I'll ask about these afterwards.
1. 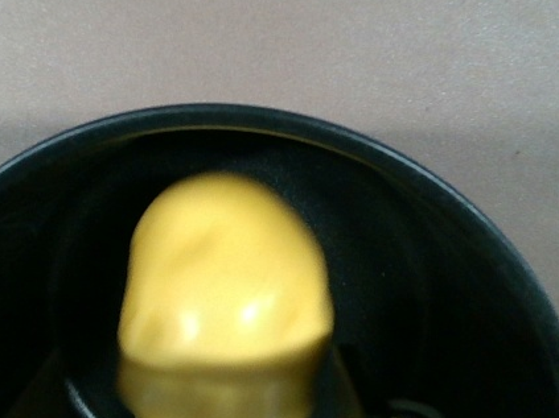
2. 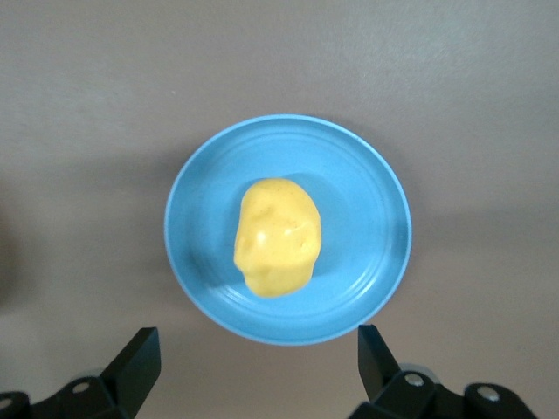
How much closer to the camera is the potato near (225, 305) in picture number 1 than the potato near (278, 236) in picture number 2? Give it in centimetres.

10.9 cm

